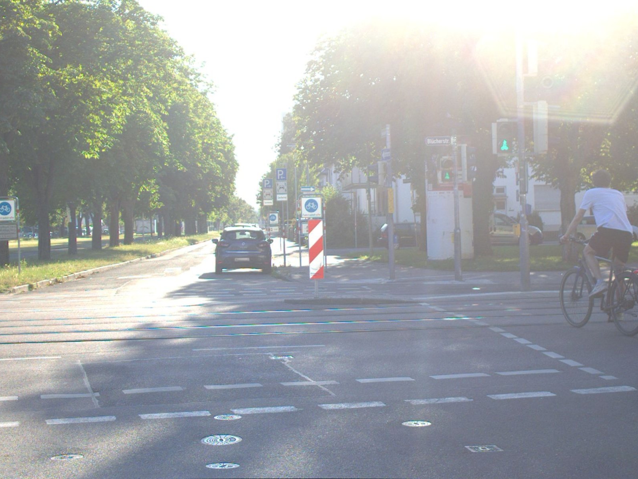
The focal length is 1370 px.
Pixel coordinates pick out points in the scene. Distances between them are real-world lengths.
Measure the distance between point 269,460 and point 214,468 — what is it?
39 cm

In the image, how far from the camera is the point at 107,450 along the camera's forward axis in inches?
361

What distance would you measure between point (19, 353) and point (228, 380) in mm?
3672

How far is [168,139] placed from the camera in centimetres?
6987

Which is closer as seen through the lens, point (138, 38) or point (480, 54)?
point (480, 54)

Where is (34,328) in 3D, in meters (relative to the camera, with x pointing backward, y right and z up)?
(-18.94, -3.96, -1.22)

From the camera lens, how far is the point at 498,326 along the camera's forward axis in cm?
1710

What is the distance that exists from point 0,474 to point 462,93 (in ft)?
94.6

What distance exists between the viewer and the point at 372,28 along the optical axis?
49.8 meters

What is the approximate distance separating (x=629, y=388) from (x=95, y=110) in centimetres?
4252

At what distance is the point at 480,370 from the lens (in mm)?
12971

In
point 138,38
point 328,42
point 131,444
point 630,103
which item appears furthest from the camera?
point 328,42

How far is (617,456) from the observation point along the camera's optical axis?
8.69 metres

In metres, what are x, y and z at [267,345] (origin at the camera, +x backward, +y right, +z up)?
(-15.42, -0.58, -1.19)

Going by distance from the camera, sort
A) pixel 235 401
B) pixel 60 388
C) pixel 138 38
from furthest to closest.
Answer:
pixel 138 38 > pixel 60 388 > pixel 235 401

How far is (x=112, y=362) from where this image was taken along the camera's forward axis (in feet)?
46.4

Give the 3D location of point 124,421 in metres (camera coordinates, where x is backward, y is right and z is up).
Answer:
(-10.35, -1.48, -1.37)

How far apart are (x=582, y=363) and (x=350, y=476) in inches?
224

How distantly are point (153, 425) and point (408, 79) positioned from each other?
33789 millimetres

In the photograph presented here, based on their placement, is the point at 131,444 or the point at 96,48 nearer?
the point at 131,444

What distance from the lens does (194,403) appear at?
1118cm

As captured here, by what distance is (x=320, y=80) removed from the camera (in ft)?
179

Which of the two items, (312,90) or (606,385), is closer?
(606,385)
